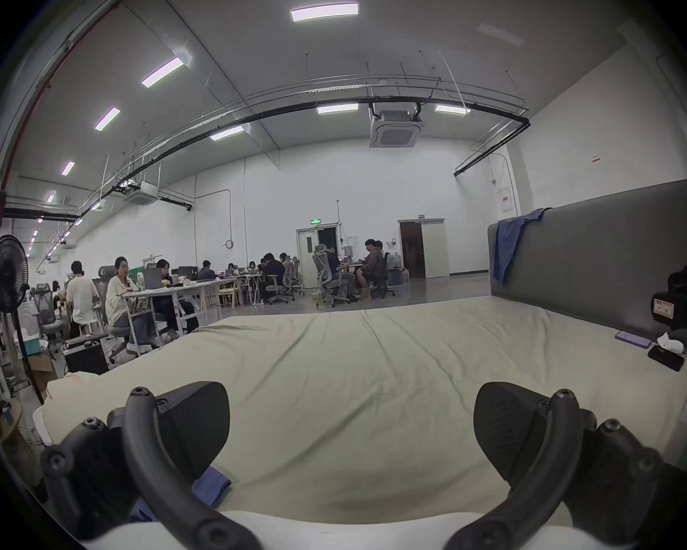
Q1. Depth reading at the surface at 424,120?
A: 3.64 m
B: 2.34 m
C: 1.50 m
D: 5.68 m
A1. D: 5.68 m

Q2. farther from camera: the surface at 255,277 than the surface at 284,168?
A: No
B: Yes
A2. A: No

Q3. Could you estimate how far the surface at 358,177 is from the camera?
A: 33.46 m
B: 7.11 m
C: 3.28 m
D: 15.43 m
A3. B: 7.11 m

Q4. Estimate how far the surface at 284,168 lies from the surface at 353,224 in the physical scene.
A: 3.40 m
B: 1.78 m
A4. A: 3.40 m

